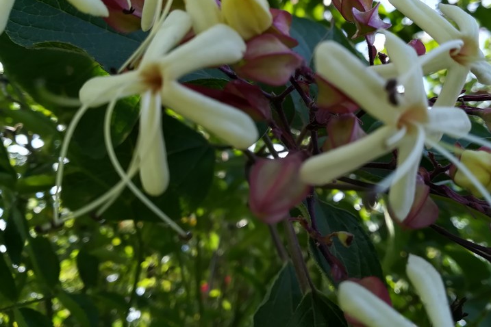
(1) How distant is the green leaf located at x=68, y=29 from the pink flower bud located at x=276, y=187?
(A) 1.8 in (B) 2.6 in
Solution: (B) 2.6 in
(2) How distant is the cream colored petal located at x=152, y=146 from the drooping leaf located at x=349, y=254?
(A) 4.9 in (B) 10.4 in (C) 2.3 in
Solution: (C) 2.3 in
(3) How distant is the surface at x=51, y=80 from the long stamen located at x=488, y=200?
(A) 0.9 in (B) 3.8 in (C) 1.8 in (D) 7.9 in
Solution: (B) 3.8 in
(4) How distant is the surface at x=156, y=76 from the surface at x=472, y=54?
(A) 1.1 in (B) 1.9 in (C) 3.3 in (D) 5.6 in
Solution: (B) 1.9 in
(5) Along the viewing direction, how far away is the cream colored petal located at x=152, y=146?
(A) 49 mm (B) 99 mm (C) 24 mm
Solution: (B) 99 mm
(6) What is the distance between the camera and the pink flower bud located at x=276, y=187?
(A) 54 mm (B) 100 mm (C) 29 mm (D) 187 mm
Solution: (B) 100 mm
